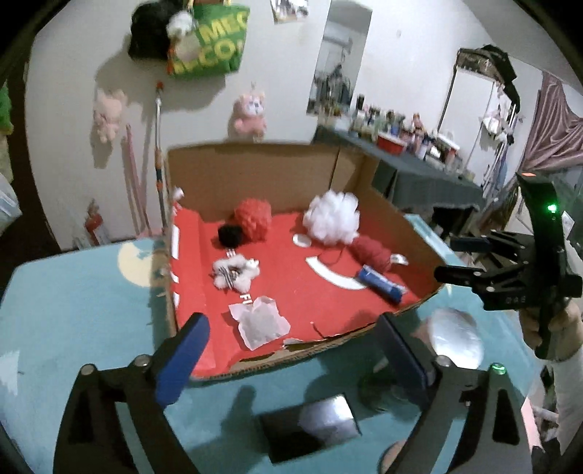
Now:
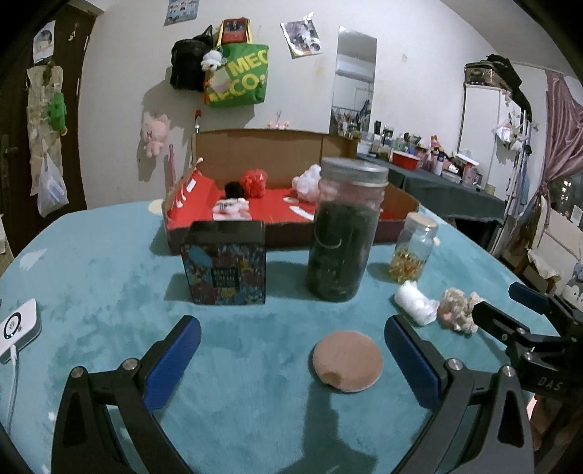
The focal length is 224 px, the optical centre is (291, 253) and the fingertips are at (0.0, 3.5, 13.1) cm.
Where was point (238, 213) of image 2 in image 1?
[253, 290]
